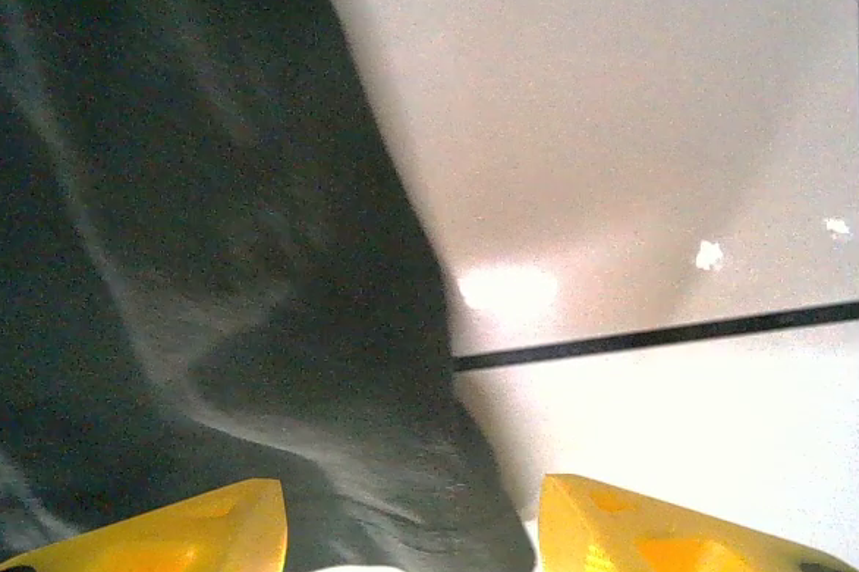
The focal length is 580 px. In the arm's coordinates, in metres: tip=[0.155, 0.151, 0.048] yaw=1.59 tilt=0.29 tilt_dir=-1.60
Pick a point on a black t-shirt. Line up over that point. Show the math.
Black t-shirt: at (100, 103)
Where the gripper would land: (459, 372)
Error right in the image ≈ -0.071 m
Error up in the image ≈ 0.057 m
Image right, in the arm's axes = (cos(yaw), sin(yaw)) = (cos(1.59), sin(1.59)) = (-0.019, 1.000)
Image up, in the arm's axes = (-sin(yaw), cos(yaw)) = (-1.000, -0.019)
Move = error right × image right + error up × image up = -0.071 × (-0.019, 1.000) + 0.057 × (-1.000, -0.019) = (-0.056, -0.072) m
Goal = tip + move = (0.155, 0.151) + (-0.056, -0.072) = (0.099, 0.079) m
Distance to move = √((-0.056)² + (-0.072)²) = 0.091 m
Lined up before the move (within 0.02 m)? 0.091 ≥ 0.02, so no
